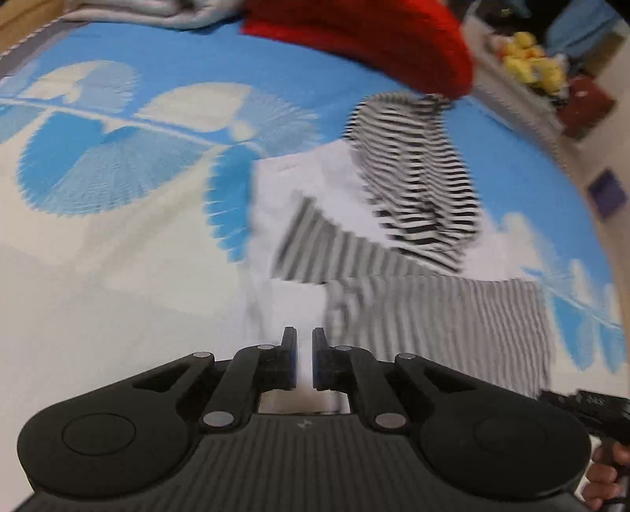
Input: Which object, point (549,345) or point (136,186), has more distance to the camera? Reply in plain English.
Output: point (549,345)
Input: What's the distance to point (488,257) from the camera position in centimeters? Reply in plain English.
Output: About 38 cm from the camera.
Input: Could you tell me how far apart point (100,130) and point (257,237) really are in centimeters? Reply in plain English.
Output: Approximately 26 cm.
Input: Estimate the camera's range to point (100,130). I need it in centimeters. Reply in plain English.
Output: Around 28 cm.
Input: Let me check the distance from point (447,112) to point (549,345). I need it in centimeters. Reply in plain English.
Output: It's about 58 cm.
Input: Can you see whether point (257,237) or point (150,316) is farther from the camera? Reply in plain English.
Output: Point (257,237) is further.
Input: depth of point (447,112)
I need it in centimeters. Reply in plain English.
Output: Around 61 cm.
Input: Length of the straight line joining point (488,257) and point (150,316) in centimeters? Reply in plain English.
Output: Looks like 44 cm.
